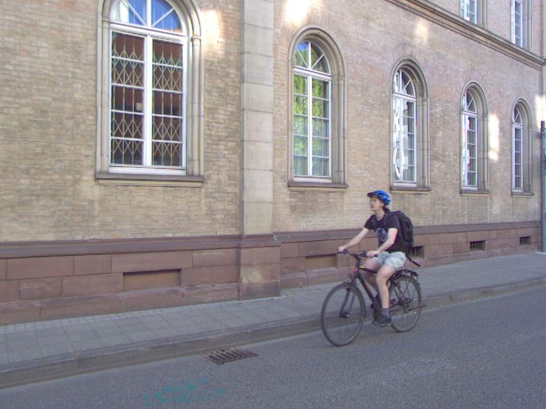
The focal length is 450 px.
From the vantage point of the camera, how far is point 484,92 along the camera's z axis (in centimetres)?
1284

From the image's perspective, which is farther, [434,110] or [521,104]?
[521,104]

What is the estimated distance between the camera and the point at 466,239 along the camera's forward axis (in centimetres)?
1283

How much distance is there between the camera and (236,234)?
691 centimetres

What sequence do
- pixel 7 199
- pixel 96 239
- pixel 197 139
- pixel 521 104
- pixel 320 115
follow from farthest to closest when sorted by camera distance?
pixel 521 104, pixel 320 115, pixel 197 139, pixel 96 239, pixel 7 199

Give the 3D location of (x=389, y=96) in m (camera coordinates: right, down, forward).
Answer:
(2.70, -2.44, 10.58)

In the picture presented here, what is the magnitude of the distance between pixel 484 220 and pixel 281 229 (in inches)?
297

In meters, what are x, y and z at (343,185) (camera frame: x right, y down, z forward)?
(1.38, -0.35, 8.91)

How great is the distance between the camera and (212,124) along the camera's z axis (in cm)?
672

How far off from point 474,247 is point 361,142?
5190 millimetres

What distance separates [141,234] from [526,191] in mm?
12968

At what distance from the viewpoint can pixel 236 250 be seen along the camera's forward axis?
678 cm

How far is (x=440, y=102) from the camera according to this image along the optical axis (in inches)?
442

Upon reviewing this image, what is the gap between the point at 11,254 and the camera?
5.20 metres

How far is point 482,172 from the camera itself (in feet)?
41.8

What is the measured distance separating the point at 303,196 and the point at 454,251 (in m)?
5.37

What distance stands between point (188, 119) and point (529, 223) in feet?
40.7

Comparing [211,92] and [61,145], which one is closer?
[61,145]

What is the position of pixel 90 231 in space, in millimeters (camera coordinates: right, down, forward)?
(-2426, 345, 5771)

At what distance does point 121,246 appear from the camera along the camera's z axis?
5913mm

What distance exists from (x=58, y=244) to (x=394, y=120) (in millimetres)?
7814

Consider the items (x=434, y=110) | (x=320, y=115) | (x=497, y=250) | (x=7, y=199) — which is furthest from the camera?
(x=497, y=250)
